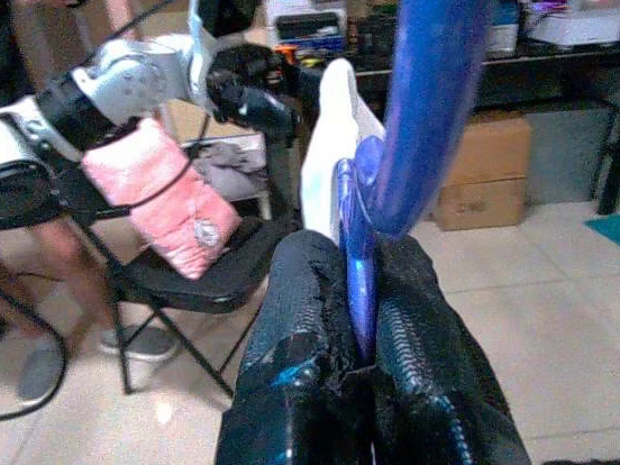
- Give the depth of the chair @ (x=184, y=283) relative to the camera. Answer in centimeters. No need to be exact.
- Roughly 104 centimeters from the viewpoint.
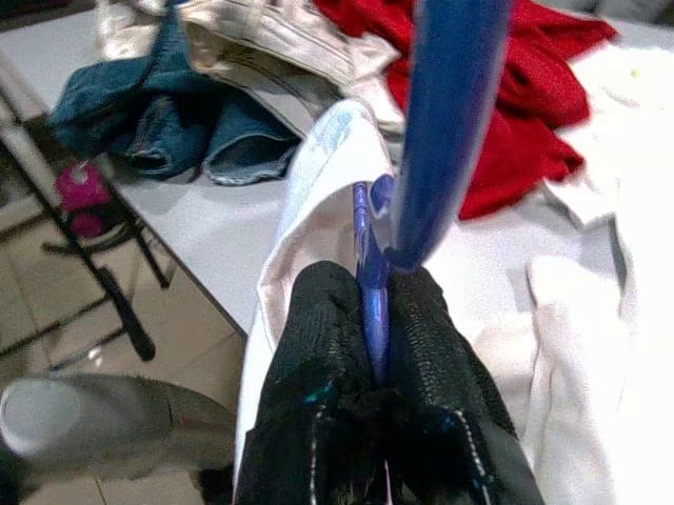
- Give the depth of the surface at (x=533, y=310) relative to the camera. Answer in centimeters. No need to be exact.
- Roughly 29 centimeters from the viewpoint.
